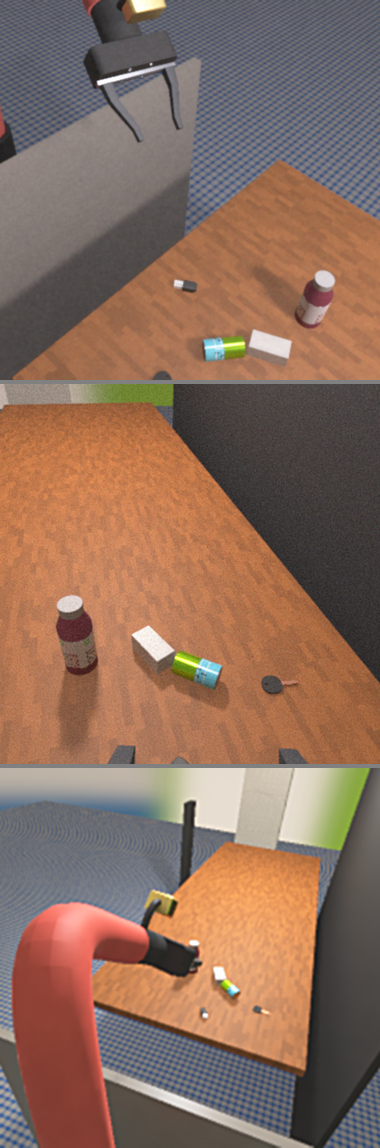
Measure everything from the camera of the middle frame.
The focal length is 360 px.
Compute the distance between the fingertips and the bottle at 76,636.
(A) 32.7 centimetres
(B) 167.9 centimetres
(C) 97.3 centimetres
(D) 56.4 centimetres
A

How far are the pincers' tips from the key at 274,684?
(A) 55.1 centimetres
(B) 23.9 centimetres
(C) 36.3 centimetres
(D) 15.7 centimetres
C

To get my fingers lined up with the block at 152,649, which way and how far do I move sideways?
(A) 5.3 centimetres left
(B) 5.3 centimetres right
A

How far in the gripper's pointing direction does the block at 152,649 lie beyond the fingertips?
(A) 34.2 centimetres
(B) 48.2 centimetres
(C) 68.0 centimetres
A

aim check on the battery at 197,670, tolerance 3 centimetres
(A) No
(B) Yes
A

